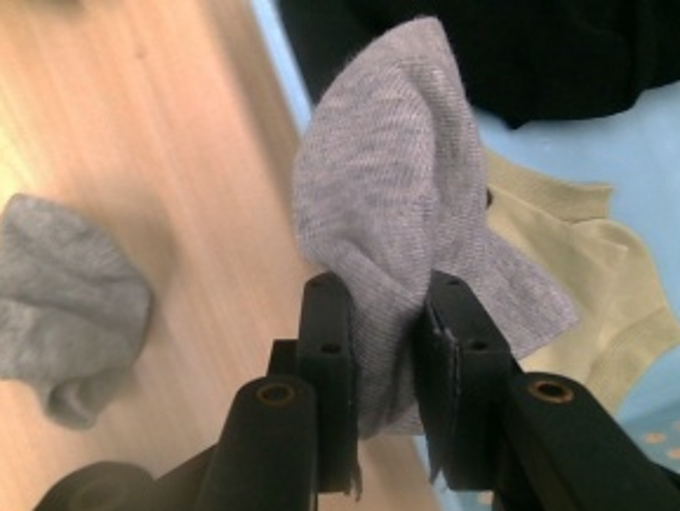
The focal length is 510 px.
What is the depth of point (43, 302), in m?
0.220
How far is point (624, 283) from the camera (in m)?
0.230
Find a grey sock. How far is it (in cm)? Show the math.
Pixel: (48, 328)
Endpoints: (0, 378), (97, 231)
Span in pixels = √((97 - 0)² + (378 - 231)²) = 176 px
True span ≈ 6.5 cm
Depth = focal length × true span / span in pixels = 510 × 6.5 / 176 = 18.8 cm
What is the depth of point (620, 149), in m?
0.232
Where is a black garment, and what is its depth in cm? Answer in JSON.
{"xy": [558, 57], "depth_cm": 21.0}
